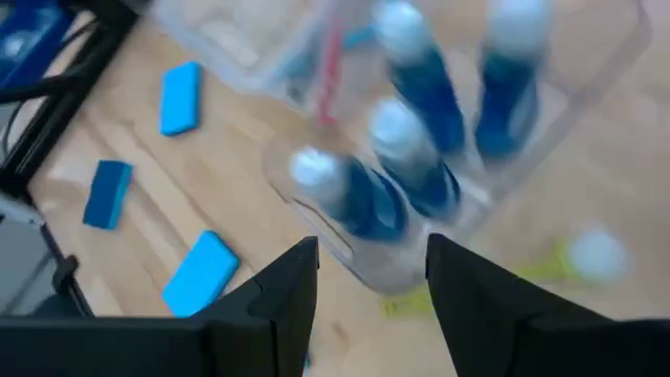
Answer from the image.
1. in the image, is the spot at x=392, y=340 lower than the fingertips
yes
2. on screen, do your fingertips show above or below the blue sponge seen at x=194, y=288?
above
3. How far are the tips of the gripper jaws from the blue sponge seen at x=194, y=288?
around 14.3 inches
